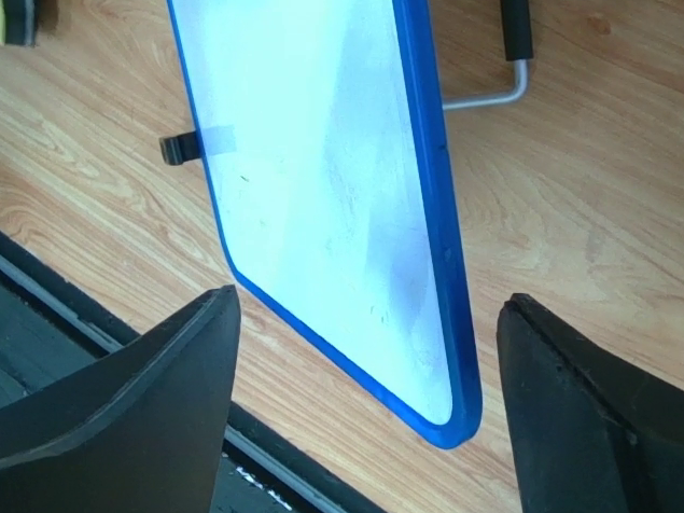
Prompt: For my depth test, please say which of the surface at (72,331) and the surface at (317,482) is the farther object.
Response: the surface at (72,331)

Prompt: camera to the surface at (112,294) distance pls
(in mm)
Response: 425 millimetres

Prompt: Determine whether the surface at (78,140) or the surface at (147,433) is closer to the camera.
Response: the surface at (147,433)

